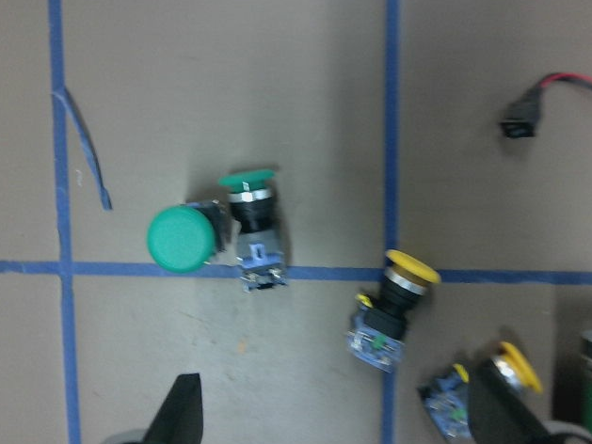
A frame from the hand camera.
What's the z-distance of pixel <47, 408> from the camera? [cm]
About 33.4 cm
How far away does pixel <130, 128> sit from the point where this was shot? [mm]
About 316 mm
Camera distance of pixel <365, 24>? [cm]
About 30.8 cm
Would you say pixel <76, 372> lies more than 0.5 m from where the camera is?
No
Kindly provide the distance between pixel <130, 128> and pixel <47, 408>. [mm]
About 224 mm
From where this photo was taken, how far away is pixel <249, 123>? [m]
About 0.315 m
